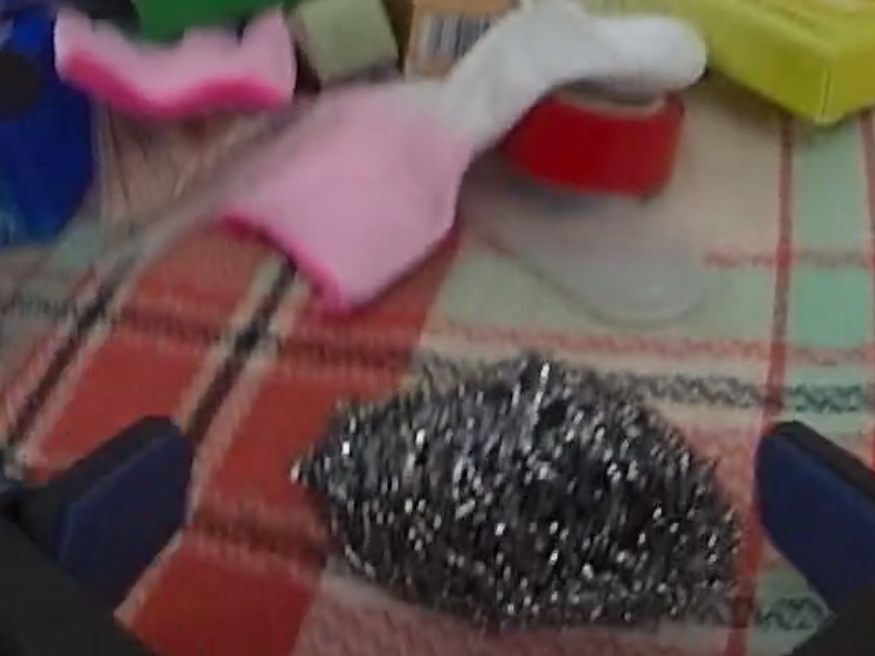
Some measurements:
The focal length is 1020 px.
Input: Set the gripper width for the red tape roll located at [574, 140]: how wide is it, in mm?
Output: ~23 mm
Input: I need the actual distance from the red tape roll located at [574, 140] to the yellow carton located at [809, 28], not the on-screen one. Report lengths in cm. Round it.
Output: ~7 cm
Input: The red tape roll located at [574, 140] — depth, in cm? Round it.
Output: ~24 cm
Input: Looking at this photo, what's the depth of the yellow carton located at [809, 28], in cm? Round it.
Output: ~24 cm
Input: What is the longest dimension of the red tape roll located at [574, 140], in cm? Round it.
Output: ~4 cm
